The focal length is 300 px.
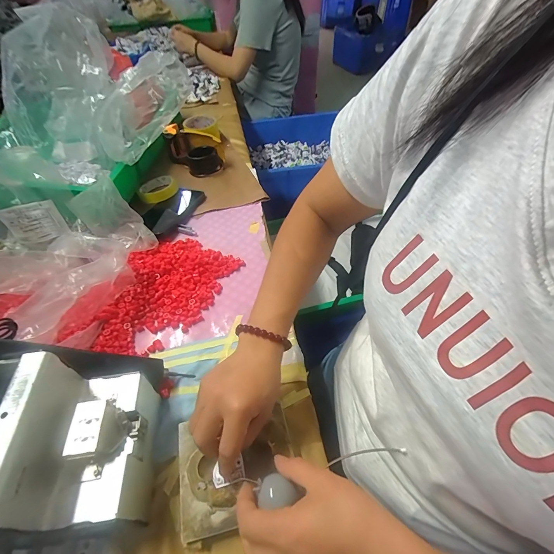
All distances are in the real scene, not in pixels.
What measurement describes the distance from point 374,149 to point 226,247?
1.143 ft

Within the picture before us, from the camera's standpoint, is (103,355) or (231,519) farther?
(103,355)

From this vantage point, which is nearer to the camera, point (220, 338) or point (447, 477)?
point (447, 477)

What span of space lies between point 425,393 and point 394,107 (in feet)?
0.643

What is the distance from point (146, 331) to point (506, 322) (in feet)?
1.420

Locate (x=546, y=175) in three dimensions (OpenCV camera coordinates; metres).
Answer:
(0.120, -0.045, 0.135)

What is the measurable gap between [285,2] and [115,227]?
1.317 metres

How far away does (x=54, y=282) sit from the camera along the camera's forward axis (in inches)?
15.42

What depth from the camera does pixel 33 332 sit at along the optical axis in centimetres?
37.2

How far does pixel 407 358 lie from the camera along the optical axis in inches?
7.84

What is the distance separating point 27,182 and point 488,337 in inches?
27.89

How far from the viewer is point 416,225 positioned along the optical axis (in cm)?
19.4

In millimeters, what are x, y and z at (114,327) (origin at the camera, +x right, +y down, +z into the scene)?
(-234, 72, 437)

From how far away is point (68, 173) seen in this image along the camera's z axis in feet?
2.144

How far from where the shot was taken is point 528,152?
0.466ft

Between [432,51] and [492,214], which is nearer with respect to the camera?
[492,214]

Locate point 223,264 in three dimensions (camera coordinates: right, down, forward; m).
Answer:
(-0.090, -0.022, 0.512)

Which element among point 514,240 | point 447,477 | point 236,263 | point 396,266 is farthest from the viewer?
point 236,263

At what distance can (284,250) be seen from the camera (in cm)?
36.0

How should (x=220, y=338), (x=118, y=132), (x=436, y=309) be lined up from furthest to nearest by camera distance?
(x=118, y=132) → (x=220, y=338) → (x=436, y=309)

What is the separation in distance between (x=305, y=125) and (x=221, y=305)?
3.885ft

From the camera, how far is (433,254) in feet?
0.607

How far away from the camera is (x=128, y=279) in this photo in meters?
0.477
